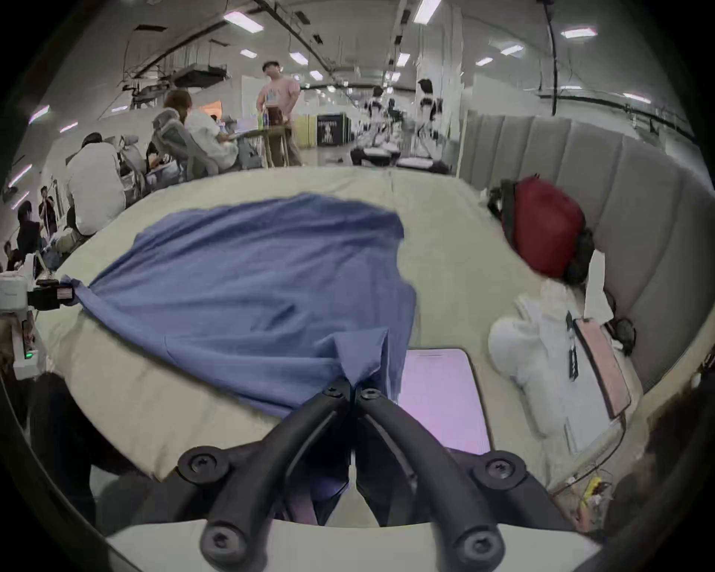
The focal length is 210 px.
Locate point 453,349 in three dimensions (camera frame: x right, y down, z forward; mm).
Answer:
(91, 61, 184)

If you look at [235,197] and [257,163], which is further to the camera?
[257,163]

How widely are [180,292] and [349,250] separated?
0.253 m

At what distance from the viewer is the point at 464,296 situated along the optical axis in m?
0.252

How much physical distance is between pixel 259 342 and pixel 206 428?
0.303ft

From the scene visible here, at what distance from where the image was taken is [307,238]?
33.5 centimetres

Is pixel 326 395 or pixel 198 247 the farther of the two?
pixel 198 247

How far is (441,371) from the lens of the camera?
0.166 meters

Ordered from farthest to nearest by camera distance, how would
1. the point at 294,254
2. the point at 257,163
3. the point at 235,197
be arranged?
1. the point at 257,163
2. the point at 235,197
3. the point at 294,254

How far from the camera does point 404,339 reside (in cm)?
19.8

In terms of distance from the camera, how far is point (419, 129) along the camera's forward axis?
226.4cm

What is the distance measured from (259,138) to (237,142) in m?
0.450

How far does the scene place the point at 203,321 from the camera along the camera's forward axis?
196 mm

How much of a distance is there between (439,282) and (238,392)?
260mm

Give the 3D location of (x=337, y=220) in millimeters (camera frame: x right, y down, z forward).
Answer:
(-36, -114, 357)

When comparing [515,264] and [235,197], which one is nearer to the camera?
[515,264]

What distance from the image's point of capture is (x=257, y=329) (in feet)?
0.637

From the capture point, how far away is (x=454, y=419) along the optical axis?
0.133 metres

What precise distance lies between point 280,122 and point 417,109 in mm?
1706

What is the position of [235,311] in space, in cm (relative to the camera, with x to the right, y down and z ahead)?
(-13.7, 2.8, 21.3)

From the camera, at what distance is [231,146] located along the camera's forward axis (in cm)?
108.1

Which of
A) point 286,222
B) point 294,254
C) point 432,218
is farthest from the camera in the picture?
point 432,218

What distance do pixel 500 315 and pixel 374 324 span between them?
0.165m
